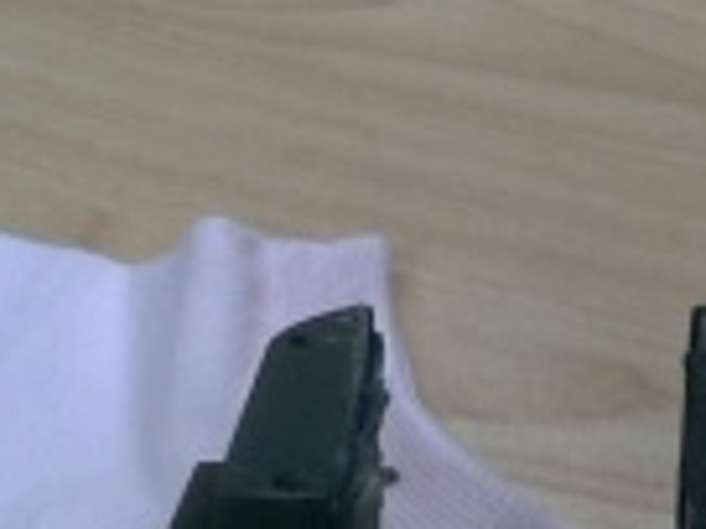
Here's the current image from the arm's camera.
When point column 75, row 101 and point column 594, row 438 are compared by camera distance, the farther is point column 75, row 101.
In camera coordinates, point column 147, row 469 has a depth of 16 cm.
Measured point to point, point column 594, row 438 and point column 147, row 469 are 6 cm apart.
